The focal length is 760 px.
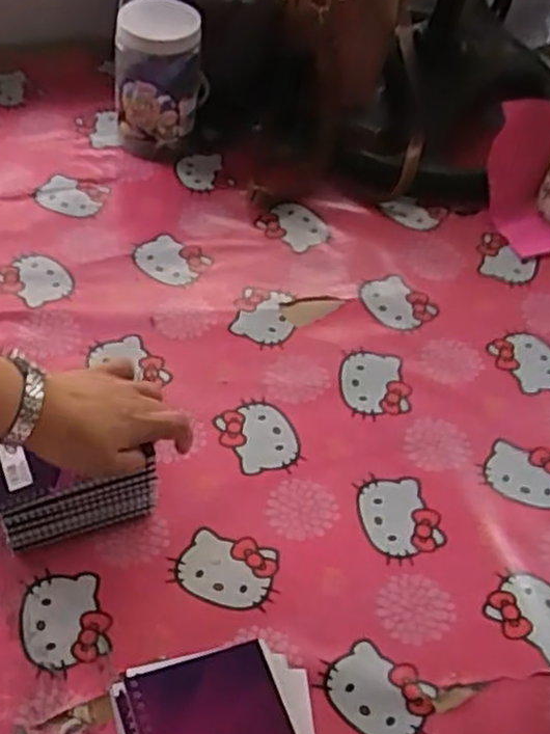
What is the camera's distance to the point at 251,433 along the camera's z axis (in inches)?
29.42

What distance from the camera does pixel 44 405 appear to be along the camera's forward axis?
518 millimetres

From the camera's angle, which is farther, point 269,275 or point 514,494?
point 269,275

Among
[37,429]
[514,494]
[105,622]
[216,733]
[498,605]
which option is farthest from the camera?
[514,494]

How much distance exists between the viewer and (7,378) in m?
0.490

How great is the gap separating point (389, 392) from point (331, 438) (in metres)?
0.086

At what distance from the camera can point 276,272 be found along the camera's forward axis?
88.8cm

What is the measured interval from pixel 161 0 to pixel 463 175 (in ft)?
1.378

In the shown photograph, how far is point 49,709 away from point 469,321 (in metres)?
0.593

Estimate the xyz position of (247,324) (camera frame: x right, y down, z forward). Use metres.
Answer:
(-0.032, -0.044, 0.832)

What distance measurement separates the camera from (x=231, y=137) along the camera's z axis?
1.030 meters

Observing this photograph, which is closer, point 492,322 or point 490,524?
point 490,524

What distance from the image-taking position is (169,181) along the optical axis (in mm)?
969

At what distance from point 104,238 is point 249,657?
1.956ft

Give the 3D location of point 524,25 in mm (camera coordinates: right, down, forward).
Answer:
(428, -592, 1470)

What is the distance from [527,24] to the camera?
1466mm

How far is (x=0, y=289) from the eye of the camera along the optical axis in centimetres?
81.8

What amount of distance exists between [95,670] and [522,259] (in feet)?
2.225

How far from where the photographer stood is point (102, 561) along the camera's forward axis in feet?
2.095

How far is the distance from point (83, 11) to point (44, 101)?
139 mm

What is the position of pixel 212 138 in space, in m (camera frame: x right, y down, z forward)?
(-0.088, -0.302, 1.048)

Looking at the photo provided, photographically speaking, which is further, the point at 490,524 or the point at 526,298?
the point at 526,298

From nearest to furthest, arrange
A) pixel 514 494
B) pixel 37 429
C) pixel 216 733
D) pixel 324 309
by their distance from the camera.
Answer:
pixel 216 733
pixel 37 429
pixel 514 494
pixel 324 309
